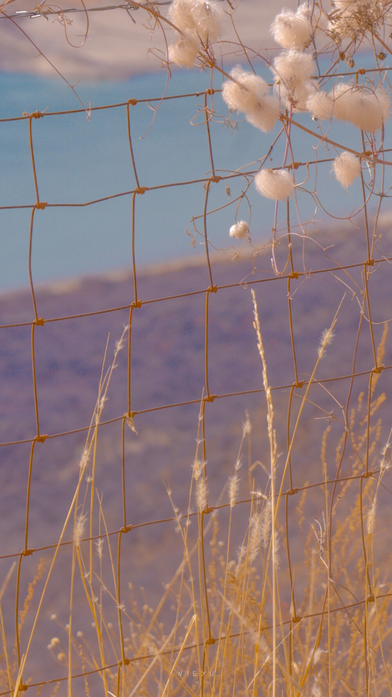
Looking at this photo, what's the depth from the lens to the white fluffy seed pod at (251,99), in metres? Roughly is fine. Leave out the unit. 1.05
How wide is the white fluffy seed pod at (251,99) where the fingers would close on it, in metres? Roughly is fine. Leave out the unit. 0.04
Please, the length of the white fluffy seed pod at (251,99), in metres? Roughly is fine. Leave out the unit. 0.07
